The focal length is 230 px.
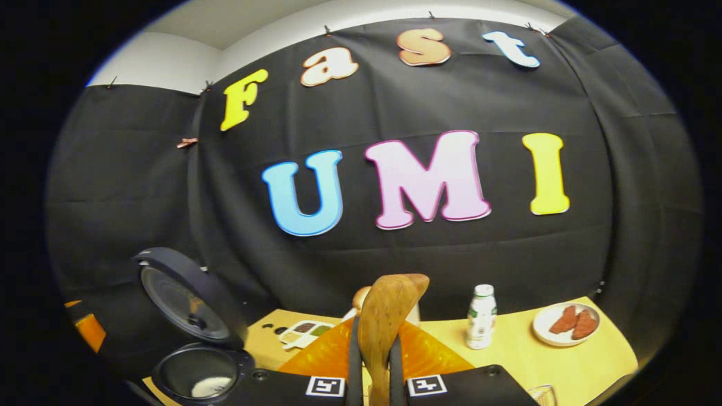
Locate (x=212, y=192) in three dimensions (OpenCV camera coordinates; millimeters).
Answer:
(-641, -63, 803)

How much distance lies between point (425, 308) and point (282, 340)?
1.627ft

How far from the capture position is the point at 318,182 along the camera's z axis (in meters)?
0.77

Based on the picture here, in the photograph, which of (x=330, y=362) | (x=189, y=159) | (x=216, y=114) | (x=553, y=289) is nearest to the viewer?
(x=330, y=362)

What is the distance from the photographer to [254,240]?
80.3cm

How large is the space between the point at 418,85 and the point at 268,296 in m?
1.11

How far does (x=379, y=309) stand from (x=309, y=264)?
75.9 centimetres

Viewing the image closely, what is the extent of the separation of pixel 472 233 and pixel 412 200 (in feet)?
0.74

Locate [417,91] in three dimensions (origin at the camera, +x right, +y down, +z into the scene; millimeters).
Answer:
(190, -449, 674)

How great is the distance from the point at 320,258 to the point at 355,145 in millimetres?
470

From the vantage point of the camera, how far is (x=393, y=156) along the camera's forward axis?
2.296ft

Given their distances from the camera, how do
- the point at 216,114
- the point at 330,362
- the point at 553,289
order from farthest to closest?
the point at 216,114
the point at 553,289
the point at 330,362

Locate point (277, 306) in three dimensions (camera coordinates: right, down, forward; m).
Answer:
(-0.373, 0.500, 0.823)

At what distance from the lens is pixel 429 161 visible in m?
0.67

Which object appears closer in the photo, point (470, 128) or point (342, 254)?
point (470, 128)

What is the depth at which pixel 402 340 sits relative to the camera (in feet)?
0.30

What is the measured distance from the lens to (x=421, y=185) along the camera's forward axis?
67.5cm

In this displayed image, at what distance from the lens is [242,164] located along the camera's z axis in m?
0.86

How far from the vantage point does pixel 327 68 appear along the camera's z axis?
0.78 m

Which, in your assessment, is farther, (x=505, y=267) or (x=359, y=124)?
(x=359, y=124)

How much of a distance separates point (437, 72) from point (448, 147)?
34.7 centimetres

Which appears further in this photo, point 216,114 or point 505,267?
point 216,114

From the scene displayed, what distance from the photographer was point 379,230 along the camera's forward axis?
716 millimetres
